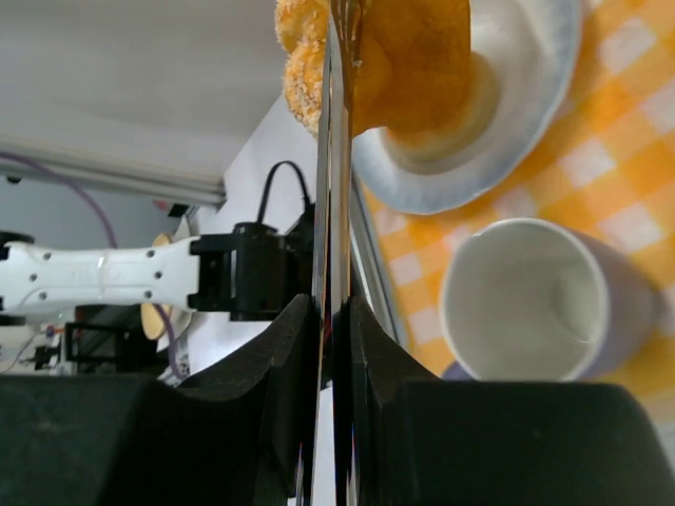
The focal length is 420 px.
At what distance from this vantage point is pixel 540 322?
255 millimetres

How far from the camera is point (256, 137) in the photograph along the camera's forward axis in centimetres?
62.6

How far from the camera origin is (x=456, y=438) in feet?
0.10

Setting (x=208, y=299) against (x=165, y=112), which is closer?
(x=208, y=299)

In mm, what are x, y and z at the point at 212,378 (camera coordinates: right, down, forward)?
(-24, 23, 74)

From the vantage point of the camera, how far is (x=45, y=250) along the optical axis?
37.2 centimetres

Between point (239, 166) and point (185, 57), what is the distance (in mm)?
200

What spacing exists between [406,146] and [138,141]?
423mm

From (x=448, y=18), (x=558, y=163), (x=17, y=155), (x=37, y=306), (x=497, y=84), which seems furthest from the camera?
(x=17, y=155)

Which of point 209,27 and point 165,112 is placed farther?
point 165,112

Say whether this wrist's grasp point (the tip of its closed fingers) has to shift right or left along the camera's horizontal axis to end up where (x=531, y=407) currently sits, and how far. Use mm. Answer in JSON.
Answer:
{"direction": "right", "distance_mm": 20}

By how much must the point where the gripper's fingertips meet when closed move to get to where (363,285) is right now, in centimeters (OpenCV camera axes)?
(2.1, 1.4, 24.1)

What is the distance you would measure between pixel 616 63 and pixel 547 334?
0.560ft

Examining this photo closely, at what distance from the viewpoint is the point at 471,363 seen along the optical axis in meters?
0.21

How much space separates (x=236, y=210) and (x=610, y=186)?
52.9 centimetres

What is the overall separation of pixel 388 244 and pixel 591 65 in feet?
0.65

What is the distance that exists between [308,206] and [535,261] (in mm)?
299

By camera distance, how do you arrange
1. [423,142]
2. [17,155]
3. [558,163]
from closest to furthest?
[558,163], [423,142], [17,155]

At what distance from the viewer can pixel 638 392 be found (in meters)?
0.23

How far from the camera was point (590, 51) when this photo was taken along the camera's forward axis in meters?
0.26

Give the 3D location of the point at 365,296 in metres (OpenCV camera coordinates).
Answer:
(0.017, 0.043, 0.385)

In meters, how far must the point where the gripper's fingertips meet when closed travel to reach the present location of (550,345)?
0.16

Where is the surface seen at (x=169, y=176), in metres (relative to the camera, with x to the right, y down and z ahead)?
(-0.280, -0.116, 0.649)

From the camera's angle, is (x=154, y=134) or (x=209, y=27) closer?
(x=209, y=27)

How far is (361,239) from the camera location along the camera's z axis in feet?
1.33

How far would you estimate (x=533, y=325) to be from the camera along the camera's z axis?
9.90 inches

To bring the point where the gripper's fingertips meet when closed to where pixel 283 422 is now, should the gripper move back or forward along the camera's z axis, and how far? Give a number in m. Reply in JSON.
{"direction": "back", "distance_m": 0.070}
